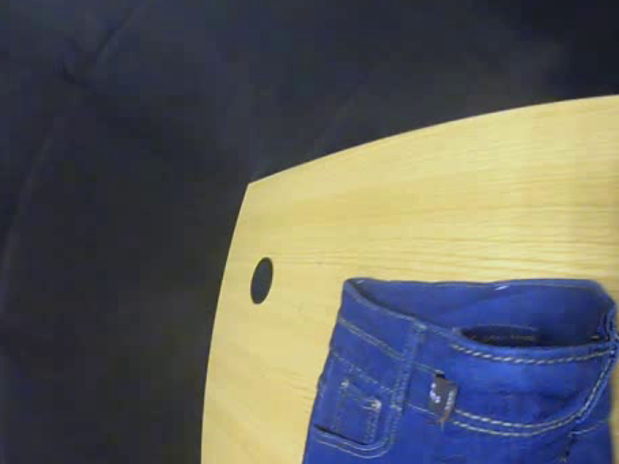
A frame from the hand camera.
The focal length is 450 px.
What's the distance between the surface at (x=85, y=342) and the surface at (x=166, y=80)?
37.1 centimetres.
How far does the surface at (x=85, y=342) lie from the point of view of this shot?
45.8 centimetres.
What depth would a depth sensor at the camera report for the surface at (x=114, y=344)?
48.6 centimetres.
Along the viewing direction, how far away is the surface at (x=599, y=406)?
13.6 centimetres.
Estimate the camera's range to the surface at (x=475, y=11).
52.6 centimetres.
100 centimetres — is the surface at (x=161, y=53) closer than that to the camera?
Yes.
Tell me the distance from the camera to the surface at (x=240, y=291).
54.2 centimetres.
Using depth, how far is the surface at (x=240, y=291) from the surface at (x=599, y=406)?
45.6 centimetres.
